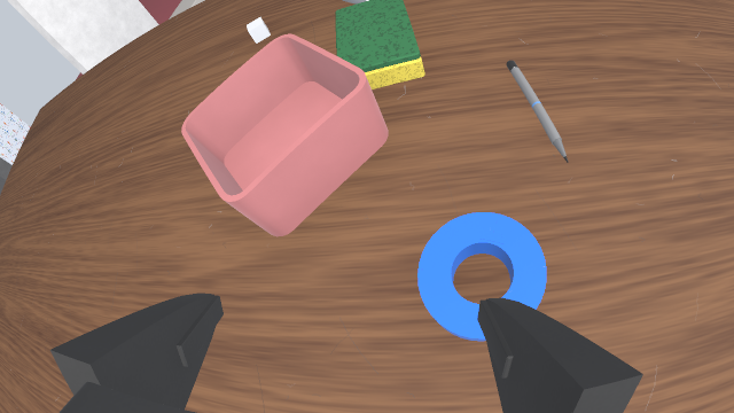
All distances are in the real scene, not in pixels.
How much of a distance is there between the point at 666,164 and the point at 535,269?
0.426 feet

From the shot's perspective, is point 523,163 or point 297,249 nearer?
point 523,163

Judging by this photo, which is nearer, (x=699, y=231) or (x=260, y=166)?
(x=699, y=231)

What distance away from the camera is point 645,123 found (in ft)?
0.616

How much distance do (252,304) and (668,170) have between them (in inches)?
11.45

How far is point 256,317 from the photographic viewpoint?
0.213m

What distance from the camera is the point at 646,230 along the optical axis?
162mm

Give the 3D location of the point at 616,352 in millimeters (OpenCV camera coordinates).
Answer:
(132, 78, 142)

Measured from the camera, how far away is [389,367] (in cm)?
17.7

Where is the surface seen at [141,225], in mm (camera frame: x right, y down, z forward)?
(-215, 18, 287)

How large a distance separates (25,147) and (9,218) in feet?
0.867

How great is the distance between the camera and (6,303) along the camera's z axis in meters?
0.346

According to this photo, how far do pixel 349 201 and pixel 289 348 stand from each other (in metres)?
0.101

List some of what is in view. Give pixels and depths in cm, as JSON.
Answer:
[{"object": "pen", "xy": [537, 108], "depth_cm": 21.1}, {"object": "sponge", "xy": [379, 41], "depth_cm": 25.4}, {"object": "block", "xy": [258, 30], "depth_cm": 34.5}, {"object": "bin", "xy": [274, 121], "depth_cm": 28.2}]

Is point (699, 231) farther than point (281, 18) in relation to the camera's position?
No

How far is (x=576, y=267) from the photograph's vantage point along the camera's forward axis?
0.169 metres

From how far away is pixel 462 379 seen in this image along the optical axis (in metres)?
0.163

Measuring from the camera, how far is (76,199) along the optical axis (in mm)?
360
